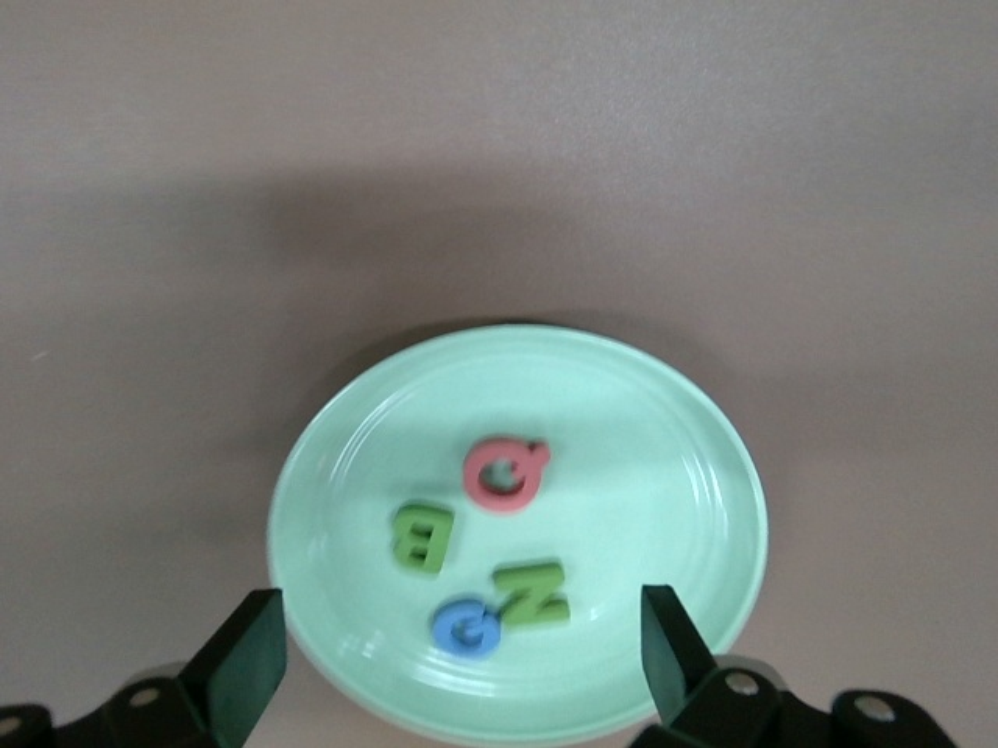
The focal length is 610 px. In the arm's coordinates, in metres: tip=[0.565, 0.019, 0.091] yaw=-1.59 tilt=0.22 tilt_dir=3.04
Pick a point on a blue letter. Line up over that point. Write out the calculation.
Blue letter: pixel (468, 627)
Spot straight below the gripper: (476, 454)
Error right in the picture ≈ -0.006 m
Error up in the picture ≈ -0.088 m
Picture right, in the arm's axes = (cos(yaw), sin(yaw)) = (cos(-1.59), sin(-1.59)) = (-0.019, -1.000)
Picture up, in the arm's axes = (-sin(yaw), cos(yaw)) = (1.000, -0.019)
Move = error right × picture right + error up × picture up = -0.006 × (-0.019, -1.000) + (-0.088) × (1.000, -0.019) = (-0.088, 0.008) m
Goal = tip + move = (0.565, 0.019) + (-0.088, 0.008) = (0.477, 0.027) m
Length of the move = √((-0.088)² + 0.008²) = 0.088 m
Lined up already (within 0.02 m)? 0.088 ≥ 0.02, so no
